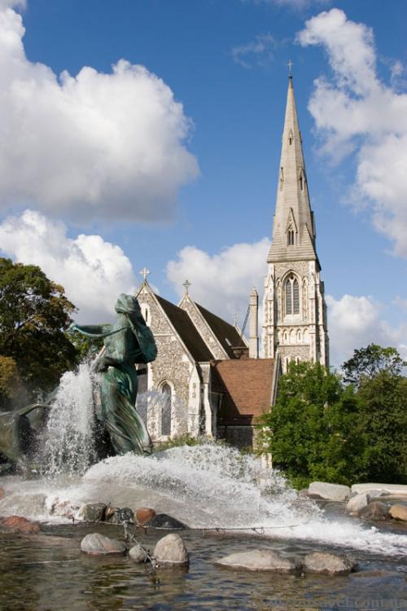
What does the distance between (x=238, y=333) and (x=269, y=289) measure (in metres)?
5.51

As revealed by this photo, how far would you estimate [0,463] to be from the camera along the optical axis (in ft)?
46.4

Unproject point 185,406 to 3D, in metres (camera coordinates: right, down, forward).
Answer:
(-0.94, 5.43, 32.69)

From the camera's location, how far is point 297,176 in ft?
204

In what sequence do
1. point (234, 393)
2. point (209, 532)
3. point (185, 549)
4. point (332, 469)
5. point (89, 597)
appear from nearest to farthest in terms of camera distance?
point (89, 597) < point (185, 549) < point (209, 532) < point (332, 469) < point (234, 393)

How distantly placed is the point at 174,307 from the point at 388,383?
15551 mm

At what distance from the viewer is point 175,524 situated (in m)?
10.9

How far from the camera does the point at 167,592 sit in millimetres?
6758

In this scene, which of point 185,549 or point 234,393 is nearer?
point 185,549

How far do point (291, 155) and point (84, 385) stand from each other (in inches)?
2093

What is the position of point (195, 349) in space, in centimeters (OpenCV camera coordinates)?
(-46, 264, 3606)

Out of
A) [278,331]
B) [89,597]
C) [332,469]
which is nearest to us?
[89,597]

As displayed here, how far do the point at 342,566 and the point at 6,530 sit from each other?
557cm

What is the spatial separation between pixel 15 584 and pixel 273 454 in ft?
67.3

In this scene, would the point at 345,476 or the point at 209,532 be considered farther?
the point at 345,476

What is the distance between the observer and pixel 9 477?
13.4 metres

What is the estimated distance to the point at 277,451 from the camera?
26.2 meters

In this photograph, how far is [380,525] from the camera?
1283cm

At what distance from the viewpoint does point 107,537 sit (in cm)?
950

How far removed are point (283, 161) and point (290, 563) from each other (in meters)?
58.6

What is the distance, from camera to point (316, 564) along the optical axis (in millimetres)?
7859

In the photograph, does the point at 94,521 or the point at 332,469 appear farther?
the point at 332,469

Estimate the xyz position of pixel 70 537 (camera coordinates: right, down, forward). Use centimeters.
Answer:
(-214, 372, 973)
